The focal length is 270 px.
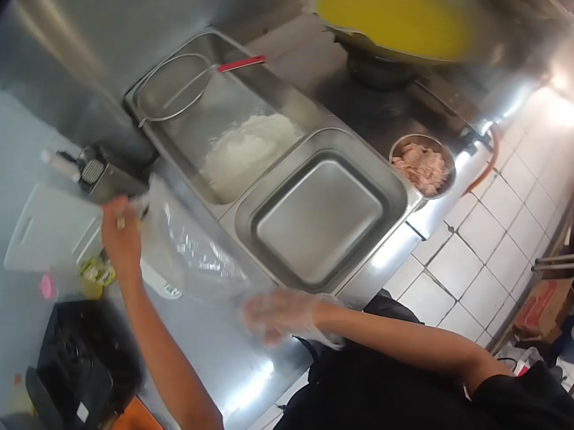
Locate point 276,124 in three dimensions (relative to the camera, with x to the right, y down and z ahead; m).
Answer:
(-0.035, -0.238, 0.692)

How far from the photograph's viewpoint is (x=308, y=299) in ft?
1.25

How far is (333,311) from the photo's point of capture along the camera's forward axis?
36.4 centimetres

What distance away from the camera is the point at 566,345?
2.406ft

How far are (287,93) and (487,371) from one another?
727 millimetres

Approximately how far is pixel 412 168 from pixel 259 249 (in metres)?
0.40

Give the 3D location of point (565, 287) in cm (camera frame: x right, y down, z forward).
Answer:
(148.7, 38.9, 83.4)

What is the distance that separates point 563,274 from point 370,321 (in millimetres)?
1571

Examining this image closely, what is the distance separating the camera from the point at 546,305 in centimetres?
90.6

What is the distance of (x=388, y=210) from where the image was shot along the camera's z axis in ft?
1.91

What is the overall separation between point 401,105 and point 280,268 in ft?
1.89

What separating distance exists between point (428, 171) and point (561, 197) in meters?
1.75

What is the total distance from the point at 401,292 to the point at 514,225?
0.94m

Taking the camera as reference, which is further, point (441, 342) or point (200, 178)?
point (200, 178)

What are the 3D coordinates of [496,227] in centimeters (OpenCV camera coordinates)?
(129.5, 6.0, 132.0)

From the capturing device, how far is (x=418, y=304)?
1.28 metres

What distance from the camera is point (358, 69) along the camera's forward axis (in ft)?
2.36

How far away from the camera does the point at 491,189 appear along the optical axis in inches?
54.25

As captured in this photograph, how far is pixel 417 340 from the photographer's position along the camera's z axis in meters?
0.32
